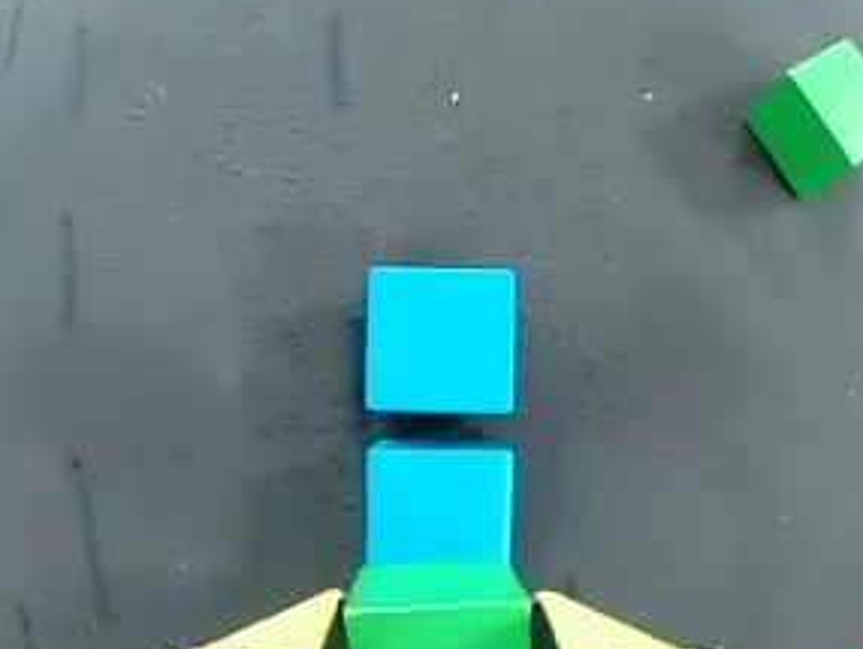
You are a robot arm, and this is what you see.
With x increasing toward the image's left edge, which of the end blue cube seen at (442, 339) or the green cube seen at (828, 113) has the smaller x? The green cube
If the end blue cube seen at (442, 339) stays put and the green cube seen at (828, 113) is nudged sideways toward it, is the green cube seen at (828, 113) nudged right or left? Left
